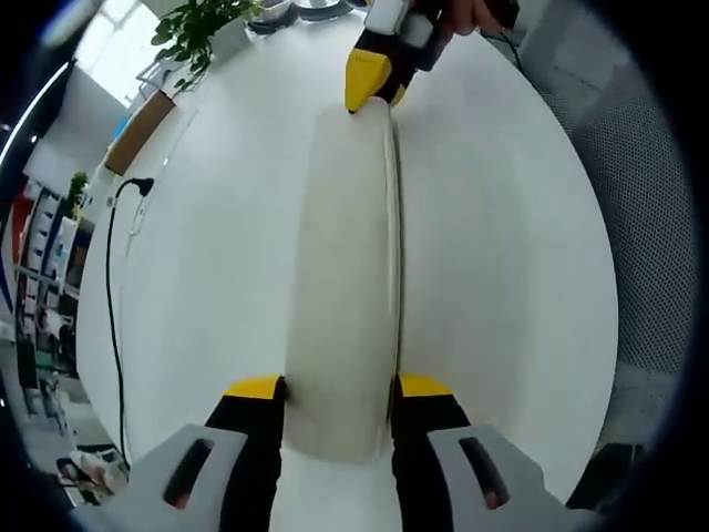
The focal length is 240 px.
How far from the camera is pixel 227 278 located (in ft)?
0.572

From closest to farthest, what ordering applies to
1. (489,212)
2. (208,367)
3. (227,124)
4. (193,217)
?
(489,212)
(208,367)
(193,217)
(227,124)

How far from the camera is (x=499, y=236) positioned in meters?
0.125

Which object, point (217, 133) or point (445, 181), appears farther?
point (217, 133)

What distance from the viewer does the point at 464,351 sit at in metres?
0.115

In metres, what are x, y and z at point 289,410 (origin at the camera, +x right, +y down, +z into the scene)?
(-0.028, 0.070, 0.099)

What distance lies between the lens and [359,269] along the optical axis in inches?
4.19

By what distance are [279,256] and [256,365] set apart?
8.0 cm

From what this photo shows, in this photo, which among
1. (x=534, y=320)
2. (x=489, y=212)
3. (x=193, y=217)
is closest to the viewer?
(x=534, y=320)

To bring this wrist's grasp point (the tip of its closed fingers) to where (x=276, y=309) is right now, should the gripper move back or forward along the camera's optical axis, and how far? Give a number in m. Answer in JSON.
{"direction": "forward", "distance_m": 0.029}

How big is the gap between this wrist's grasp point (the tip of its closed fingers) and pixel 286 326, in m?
0.046

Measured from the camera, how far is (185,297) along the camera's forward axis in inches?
7.32

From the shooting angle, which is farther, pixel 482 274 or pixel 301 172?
pixel 301 172

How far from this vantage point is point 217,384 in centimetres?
15.2

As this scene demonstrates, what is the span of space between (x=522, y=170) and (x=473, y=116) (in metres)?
0.067

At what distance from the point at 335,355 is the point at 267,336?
0.232ft

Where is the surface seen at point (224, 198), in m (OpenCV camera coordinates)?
(-0.121, -0.070, 0.204)

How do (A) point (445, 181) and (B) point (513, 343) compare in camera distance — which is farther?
(A) point (445, 181)

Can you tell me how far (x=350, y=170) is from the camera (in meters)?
0.118

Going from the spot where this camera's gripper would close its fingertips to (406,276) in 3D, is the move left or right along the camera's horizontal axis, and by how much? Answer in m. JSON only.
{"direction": "right", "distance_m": 0.038}

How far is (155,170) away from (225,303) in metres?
0.383

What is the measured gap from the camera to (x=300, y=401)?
0.098 meters

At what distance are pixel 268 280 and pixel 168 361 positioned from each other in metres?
0.153

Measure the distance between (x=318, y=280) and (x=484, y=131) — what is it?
0.181 m

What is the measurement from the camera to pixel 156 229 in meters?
0.240

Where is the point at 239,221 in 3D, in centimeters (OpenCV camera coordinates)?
(-9.3, -4.2, 18.7)

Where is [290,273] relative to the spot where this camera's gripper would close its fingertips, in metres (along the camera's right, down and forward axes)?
(-0.035, -0.048, 0.033)
